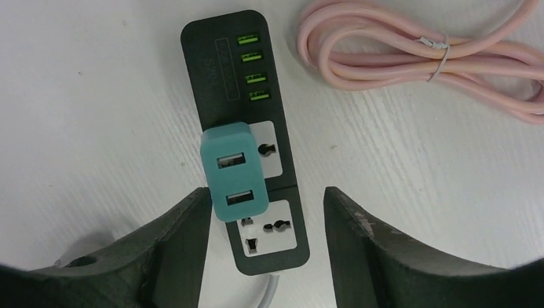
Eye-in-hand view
From the lens, pixel (312, 0) is about 20.2 cm away.
Pixel (64, 32) has a depth from the camera of 20.8 cm.
Going straight from pixel (403, 214) to pixel (74, 94) covers 23.7 cm.
The additional distance from the camera to pixel (74, 94), beyond pixel (228, 140), is 6.7 cm.
For pixel (403, 214) versus pixel (306, 16), closer to the camera is pixel (306, 16).
A straight line from pixel (228, 140) to pixel (306, 16) would be 10.1 cm long.
Pixel (188, 166) is at a depth of 23.1 cm.
Measured point to point, pixel (188, 166) and pixel (64, 32) are 11.3 cm apart.
